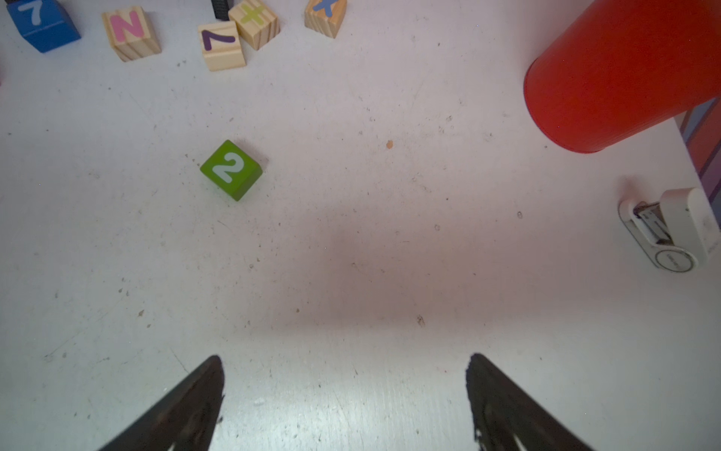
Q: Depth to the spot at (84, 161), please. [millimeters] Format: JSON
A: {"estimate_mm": 185}
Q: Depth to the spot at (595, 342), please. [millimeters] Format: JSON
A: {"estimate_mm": 211}
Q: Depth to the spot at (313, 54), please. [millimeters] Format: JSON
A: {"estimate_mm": 231}
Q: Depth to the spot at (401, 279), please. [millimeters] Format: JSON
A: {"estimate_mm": 200}
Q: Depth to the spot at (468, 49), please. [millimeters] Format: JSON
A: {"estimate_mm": 257}
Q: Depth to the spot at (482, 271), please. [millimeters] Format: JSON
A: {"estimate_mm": 210}
